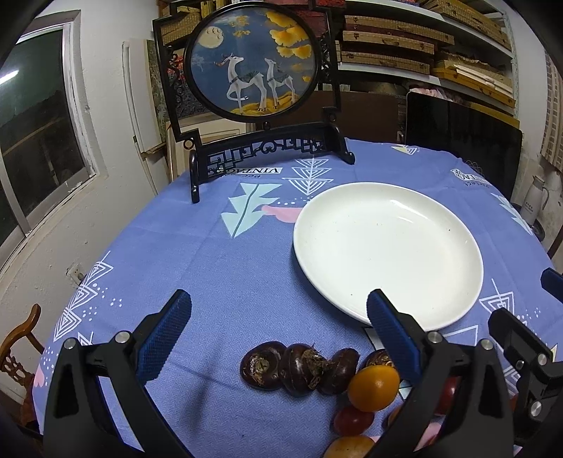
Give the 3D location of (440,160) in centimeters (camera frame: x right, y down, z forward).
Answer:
(47.4, -20.8, 48.1)

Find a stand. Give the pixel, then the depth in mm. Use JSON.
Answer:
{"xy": [253, 70], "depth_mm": 363}

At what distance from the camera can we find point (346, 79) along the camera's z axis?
0.96m

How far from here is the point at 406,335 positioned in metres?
0.07

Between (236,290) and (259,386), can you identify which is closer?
(259,386)

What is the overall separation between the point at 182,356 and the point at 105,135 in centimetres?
127.5

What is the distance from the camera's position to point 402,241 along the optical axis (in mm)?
259

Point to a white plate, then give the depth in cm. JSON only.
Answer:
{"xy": [387, 254], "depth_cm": 24.7}

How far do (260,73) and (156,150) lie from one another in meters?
1.17

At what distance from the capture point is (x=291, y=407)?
0.438 ft

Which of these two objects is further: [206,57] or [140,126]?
[140,126]

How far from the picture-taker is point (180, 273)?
261 millimetres

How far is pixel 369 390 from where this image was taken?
10.1cm

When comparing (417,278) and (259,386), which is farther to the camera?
(417,278)

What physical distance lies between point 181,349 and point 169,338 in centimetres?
13.1

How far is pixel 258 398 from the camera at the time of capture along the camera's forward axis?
0.14 metres

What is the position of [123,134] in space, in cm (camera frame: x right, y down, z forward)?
(-92.8, -58.3, 94.9)

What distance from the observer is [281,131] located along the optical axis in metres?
0.47

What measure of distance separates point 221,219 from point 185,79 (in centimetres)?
30.3
